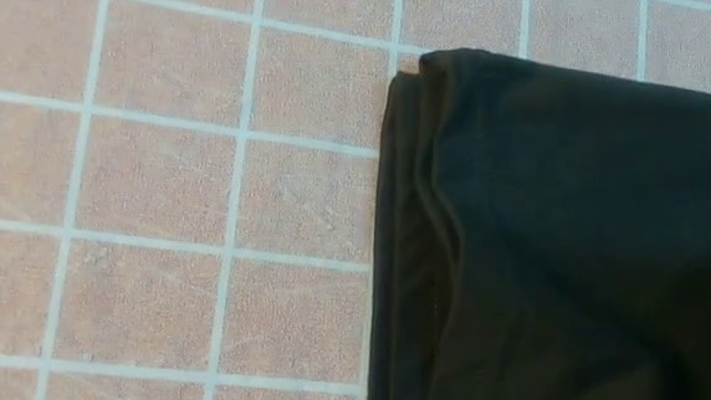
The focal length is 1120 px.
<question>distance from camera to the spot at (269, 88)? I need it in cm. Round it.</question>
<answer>around 38 cm</answer>
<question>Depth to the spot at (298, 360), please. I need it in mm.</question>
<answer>around 363 mm</answer>
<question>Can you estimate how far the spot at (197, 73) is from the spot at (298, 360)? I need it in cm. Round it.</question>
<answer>around 10 cm</answer>
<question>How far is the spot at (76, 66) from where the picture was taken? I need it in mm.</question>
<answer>around 366 mm</answer>
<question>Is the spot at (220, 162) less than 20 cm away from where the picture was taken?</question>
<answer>nope</answer>
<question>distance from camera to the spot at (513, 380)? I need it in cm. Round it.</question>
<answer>around 37 cm</answer>
